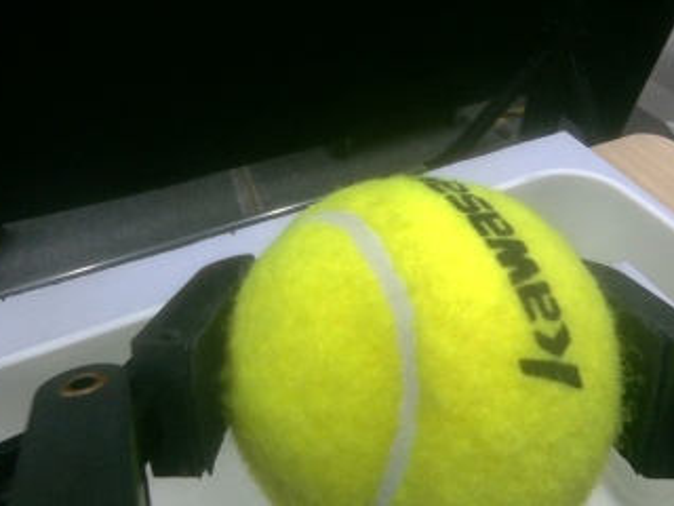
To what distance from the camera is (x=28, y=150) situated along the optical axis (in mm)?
968

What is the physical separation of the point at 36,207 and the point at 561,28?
4.361 feet

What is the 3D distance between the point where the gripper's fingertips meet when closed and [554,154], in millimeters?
260

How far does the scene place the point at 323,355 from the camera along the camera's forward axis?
6.2 cm

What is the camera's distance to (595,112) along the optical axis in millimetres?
1209

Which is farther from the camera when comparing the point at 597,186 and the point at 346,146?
the point at 346,146

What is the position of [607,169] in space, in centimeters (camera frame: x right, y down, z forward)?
(18.8, -5.8, 30.6)

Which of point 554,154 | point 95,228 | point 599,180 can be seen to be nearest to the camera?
point 599,180

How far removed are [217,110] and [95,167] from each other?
302mm

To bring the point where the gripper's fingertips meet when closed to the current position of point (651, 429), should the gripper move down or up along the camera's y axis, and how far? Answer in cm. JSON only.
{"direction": "down", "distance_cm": 2.1}

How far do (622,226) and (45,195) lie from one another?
1193mm

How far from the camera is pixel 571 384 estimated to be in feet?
0.195

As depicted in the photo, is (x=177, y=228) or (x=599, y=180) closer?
(x=599, y=180)

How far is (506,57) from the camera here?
117.2 cm

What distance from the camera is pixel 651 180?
32.5 centimetres

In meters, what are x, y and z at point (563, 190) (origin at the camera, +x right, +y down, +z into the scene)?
(0.079, -0.022, 0.154)

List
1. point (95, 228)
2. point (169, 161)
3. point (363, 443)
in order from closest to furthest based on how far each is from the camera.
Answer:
point (363, 443) → point (169, 161) → point (95, 228)

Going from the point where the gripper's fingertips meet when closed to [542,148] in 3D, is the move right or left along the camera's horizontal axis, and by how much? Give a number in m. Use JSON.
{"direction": "right", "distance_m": 0.133}

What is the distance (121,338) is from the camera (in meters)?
0.125

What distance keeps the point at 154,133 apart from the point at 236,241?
869mm

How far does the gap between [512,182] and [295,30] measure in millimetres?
903

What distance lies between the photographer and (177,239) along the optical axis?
124.7 cm

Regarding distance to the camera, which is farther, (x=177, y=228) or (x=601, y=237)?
(x=177, y=228)

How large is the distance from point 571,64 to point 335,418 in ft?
4.544

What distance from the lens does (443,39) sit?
41.80 inches

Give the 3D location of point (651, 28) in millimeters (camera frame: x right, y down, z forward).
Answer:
(703, -501, 974)

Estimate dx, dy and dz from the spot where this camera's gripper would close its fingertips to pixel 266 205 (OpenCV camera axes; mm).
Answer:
(-214, -141, 1207)
